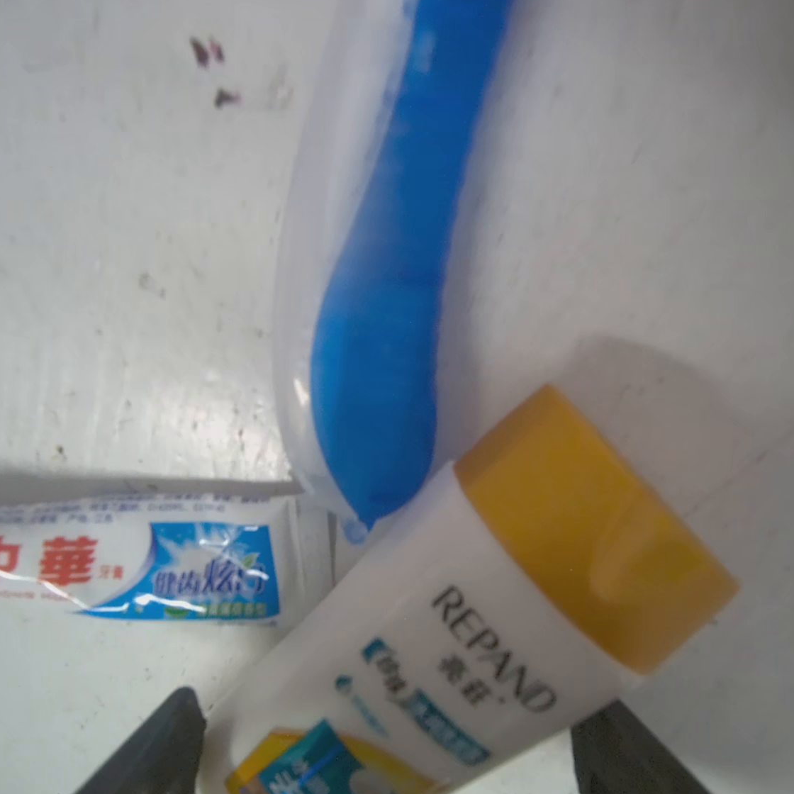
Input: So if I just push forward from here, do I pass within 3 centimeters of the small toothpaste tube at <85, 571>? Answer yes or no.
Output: No.
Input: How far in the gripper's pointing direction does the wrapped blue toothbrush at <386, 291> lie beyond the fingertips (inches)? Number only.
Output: 0.5
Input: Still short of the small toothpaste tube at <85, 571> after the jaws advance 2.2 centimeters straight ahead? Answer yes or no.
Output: No.
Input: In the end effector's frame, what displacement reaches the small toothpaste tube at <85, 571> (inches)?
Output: left 2.2; up 0.9; forward 0.4
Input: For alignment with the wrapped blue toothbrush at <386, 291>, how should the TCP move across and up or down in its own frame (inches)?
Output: right 0.1; up 2.9
